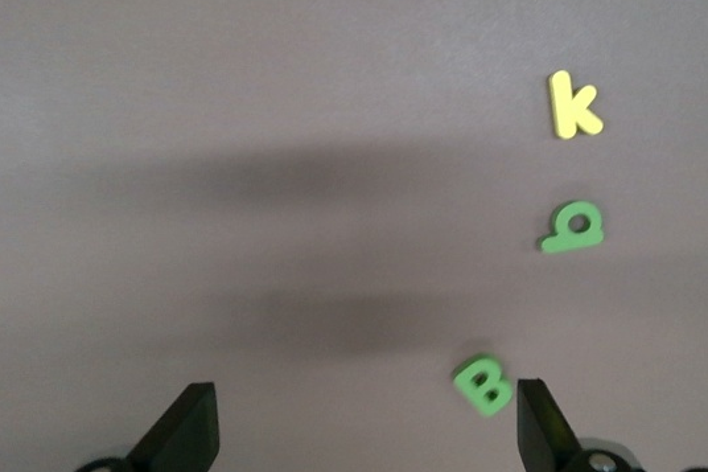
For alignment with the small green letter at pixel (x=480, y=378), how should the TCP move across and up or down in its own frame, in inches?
right: 2.2, then down: 2.1
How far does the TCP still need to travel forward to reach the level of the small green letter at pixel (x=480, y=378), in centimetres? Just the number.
11.4
